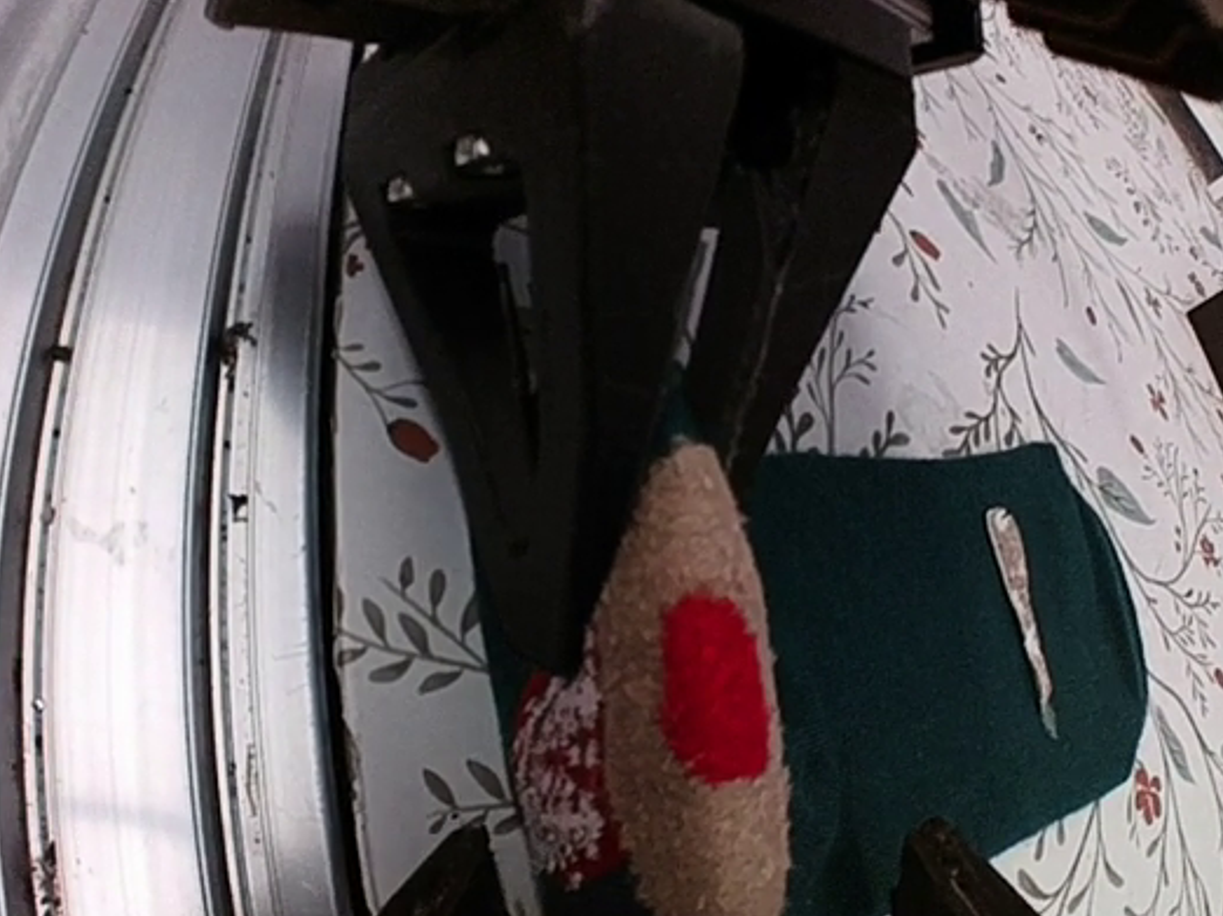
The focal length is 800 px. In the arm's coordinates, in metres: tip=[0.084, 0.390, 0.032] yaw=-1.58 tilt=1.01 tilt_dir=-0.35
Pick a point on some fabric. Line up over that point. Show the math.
Fabric: at (736, 851)
Spot straight below the gripper: (701, 861)
Gap right in the image ~ -0.008 m (measured in the arm's xy plane; from this camera angle, the point appears right of the landing spot)
Gap up in the image ~ 0.002 m
Image right, in the arm's axes = (cos(yaw), sin(yaw)) = (cos(-1.58), sin(-1.58)) = (-0.009, -1.000)
Image up, in the arm's axes = (-sin(yaw), cos(yaw)) = (1.000, -0.009)
Move = gap right * image right + gap up * image up = -0.008 * (-0.009, -1.000) + 0.002 * (1.000, -0.009) = (0.002, 0.008) m
Target = tip + move = (0.084, 0.390) + (0.002, 0.008) = (0.086, 0.398) m
Length of the move = sqrt(0.002**2 + 0.008**2) = 0.008 m
Lined up before moving (within 0.02 m)? 0.008 < 0.02, so yes
